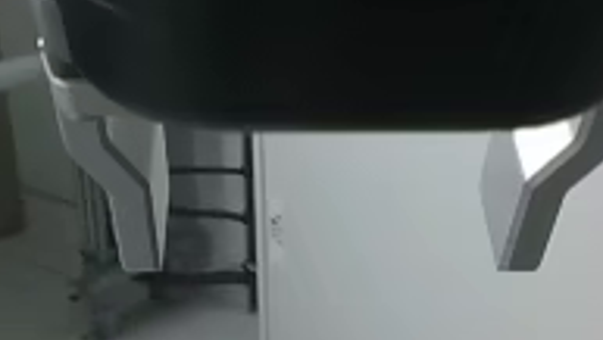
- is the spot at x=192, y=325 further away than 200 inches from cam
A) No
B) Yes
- A) No
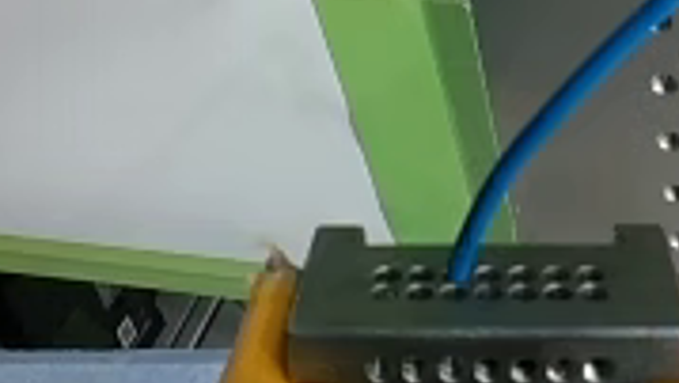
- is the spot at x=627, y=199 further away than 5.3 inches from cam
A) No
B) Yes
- B) Yes
